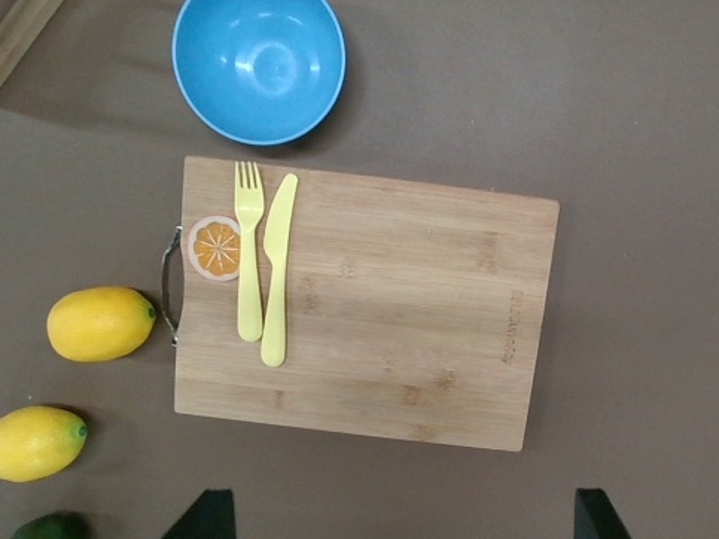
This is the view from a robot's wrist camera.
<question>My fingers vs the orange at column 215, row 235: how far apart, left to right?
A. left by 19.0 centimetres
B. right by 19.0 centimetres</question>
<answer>A.</answer>
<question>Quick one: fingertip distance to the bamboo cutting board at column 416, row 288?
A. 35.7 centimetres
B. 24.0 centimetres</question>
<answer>A.</answer>
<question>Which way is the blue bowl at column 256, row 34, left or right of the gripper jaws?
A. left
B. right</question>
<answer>A.</answer>
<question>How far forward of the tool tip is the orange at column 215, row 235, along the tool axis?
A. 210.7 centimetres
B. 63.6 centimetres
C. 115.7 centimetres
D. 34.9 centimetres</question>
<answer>D.</answer>
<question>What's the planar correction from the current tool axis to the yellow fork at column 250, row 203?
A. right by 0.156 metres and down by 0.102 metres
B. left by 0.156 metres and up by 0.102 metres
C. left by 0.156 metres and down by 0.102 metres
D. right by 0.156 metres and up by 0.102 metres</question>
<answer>B.</answer>
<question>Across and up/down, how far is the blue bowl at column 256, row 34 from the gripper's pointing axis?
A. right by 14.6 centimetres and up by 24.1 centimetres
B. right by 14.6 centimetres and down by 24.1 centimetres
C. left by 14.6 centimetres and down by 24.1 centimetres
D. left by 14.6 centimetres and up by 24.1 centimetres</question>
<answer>D.</answer>
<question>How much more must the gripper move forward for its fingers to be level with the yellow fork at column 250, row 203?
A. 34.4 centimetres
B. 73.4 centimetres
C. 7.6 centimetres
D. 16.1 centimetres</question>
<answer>A.</answer>
